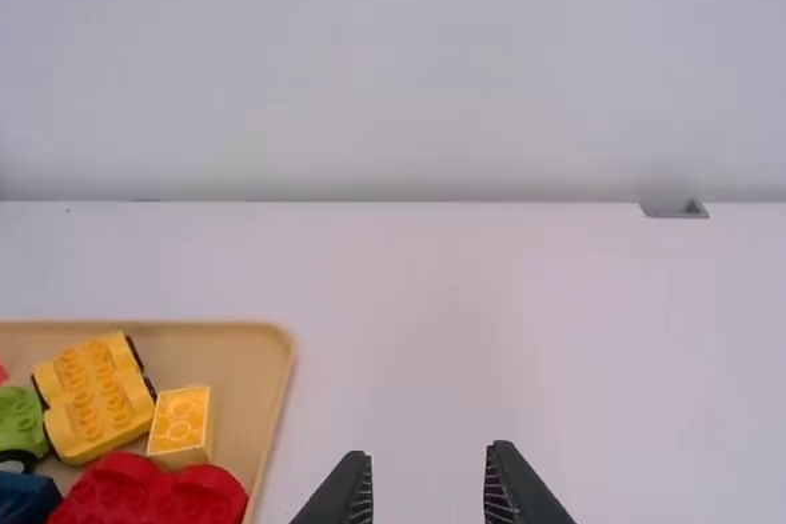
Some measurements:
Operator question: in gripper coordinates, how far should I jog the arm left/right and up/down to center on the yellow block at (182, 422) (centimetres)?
left: 14.9, down: 14.0

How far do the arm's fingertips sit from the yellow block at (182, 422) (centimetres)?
26.9

